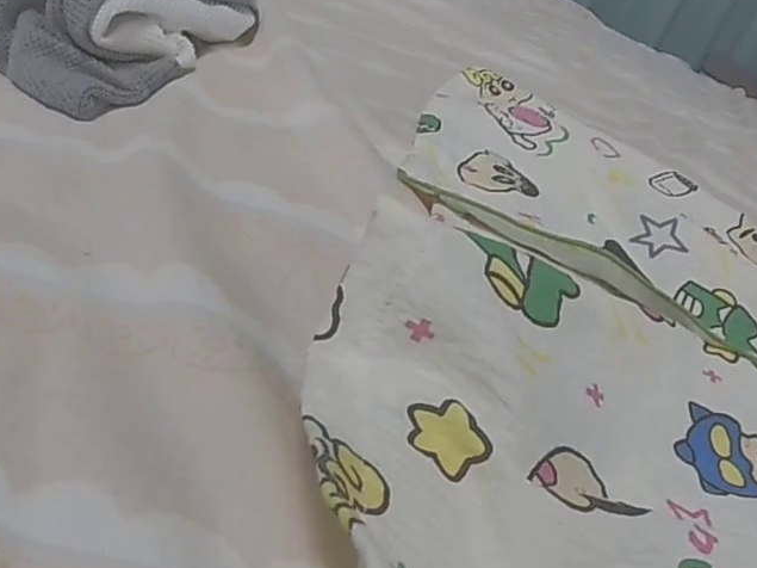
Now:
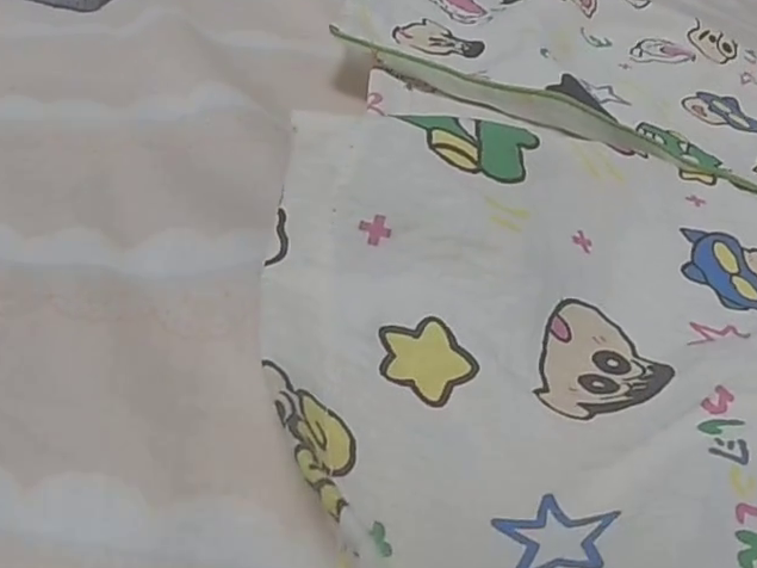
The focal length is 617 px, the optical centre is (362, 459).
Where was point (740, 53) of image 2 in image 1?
out of view
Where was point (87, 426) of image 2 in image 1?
out of view
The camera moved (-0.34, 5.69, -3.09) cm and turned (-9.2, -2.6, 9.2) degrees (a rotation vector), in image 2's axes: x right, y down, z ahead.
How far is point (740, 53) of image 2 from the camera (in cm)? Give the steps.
In image 1: out of view, so can't triangulate
Depth by eye ≈ 33.2 cm
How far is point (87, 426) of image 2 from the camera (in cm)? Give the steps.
In image 1: out of view, so can't triangulate
Depth by eye ≈ 13.0 cm
